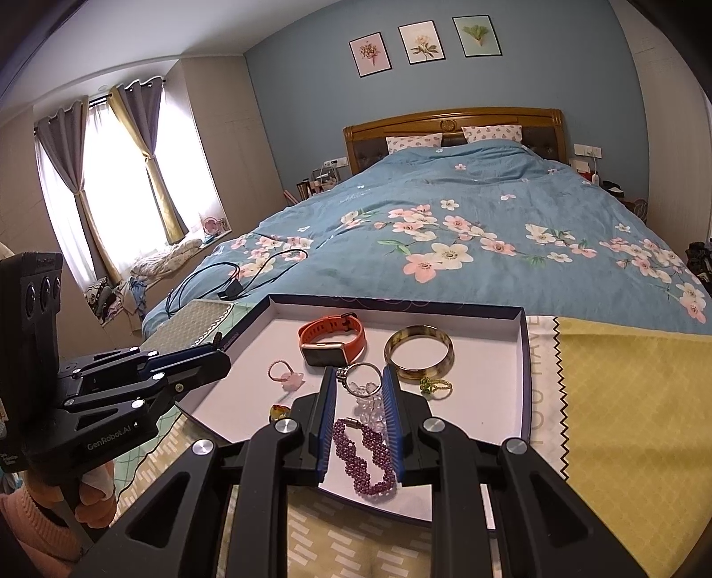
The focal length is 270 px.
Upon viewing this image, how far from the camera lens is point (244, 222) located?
239.5 cm

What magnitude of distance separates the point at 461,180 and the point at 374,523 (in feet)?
4.21

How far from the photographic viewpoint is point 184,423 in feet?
0.75

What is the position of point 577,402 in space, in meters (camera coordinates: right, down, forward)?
(0.170, 0.073, 0.151)

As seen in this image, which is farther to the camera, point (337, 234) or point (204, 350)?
point (337, 234)

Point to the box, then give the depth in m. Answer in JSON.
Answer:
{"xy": [489, 382], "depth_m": 0.198}

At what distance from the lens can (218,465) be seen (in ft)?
0.20

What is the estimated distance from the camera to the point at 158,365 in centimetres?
14.1

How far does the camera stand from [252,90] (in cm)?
207.6

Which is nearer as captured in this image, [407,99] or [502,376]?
[502,376]

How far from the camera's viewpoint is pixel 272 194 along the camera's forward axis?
2645 mm

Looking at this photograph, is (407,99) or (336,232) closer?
(336,232)

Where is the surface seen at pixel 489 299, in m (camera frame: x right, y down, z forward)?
(0.207, -0.013, 0.394)

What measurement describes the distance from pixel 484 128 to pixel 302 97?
5.570 feet

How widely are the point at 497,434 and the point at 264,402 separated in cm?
20.0

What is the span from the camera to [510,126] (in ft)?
4.45

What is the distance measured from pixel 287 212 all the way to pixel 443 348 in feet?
3.98

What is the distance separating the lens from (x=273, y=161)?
2553 mm
